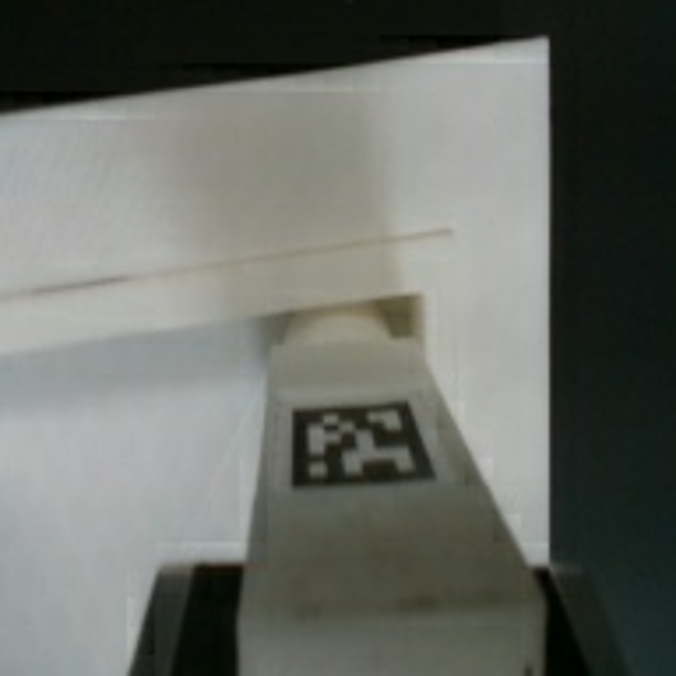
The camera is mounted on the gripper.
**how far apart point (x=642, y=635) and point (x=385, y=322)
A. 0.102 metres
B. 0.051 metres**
A

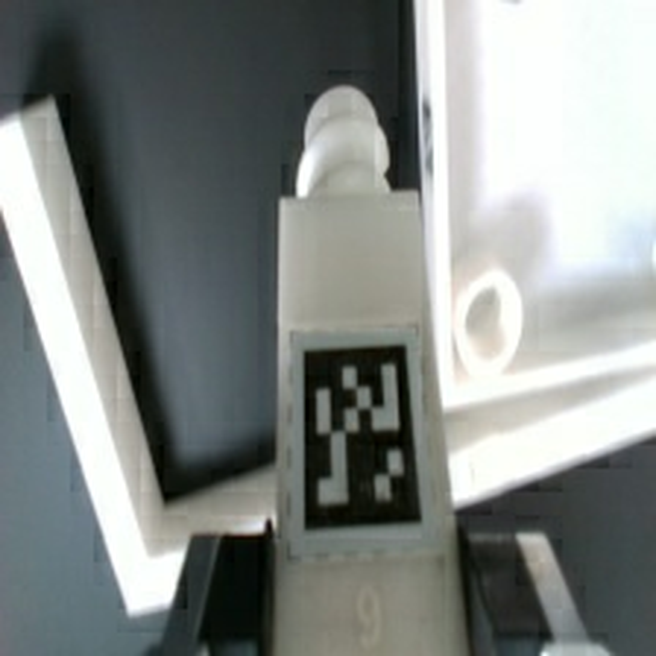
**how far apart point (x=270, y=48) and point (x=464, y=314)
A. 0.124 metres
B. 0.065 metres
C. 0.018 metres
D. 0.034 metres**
A

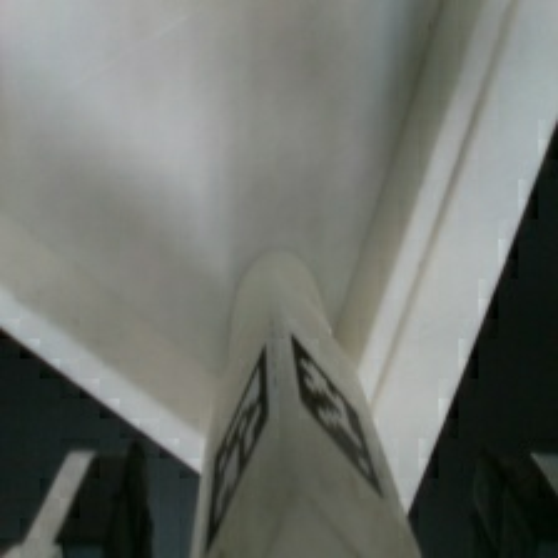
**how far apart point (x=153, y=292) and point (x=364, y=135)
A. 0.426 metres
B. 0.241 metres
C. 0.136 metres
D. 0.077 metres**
D

